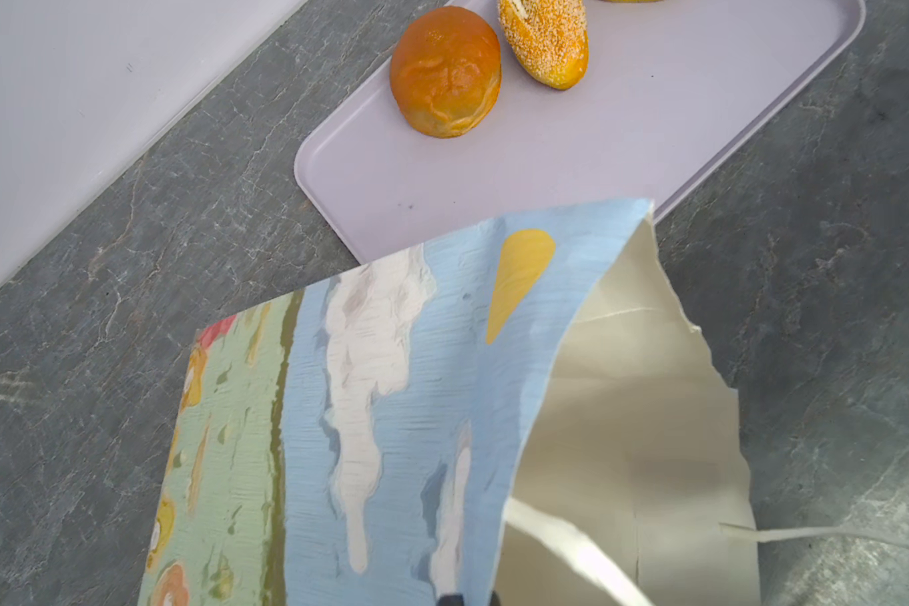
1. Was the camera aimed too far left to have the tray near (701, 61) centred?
Yes.
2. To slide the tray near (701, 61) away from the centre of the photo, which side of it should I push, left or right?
Left.
